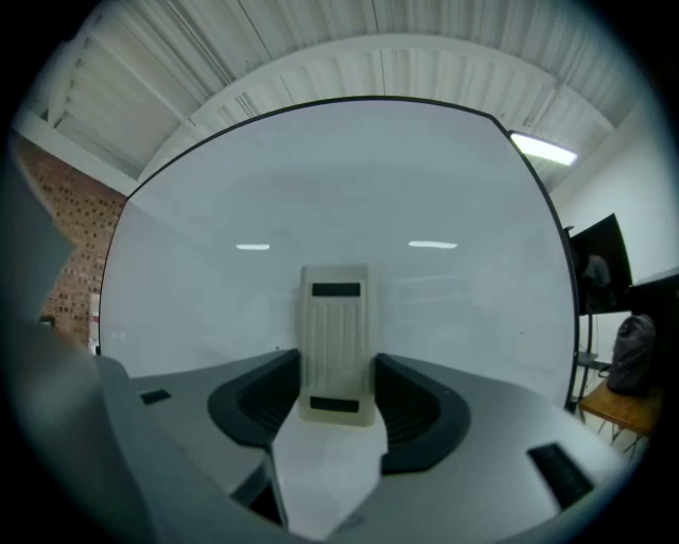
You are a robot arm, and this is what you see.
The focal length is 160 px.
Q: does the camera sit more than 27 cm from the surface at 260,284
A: No
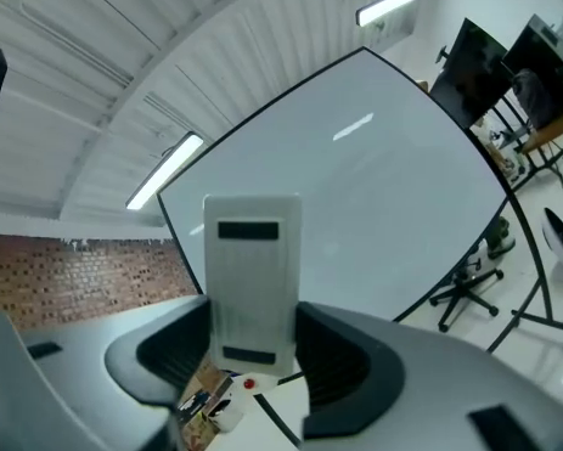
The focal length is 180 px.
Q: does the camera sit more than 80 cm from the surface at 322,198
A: No
